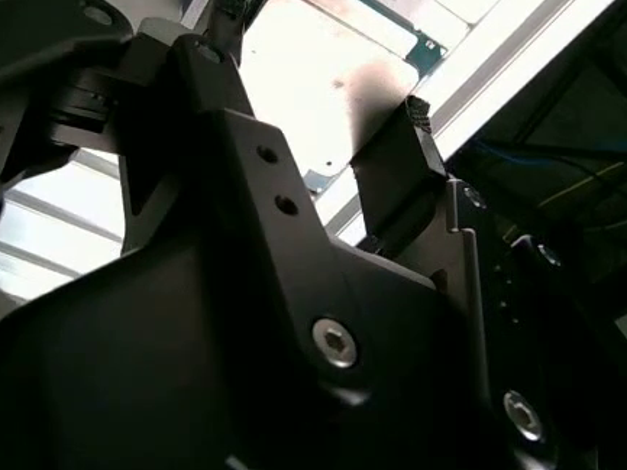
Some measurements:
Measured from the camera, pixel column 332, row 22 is 14.0 cm away.
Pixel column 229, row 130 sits 8.9 cm from the camera.
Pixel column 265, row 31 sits 13.8 cm from the camera.
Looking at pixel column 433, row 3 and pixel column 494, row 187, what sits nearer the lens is pixel column 433, row 3.
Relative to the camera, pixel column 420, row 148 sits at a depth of 14.7 cm.
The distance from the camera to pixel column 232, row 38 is 12.8 cm.
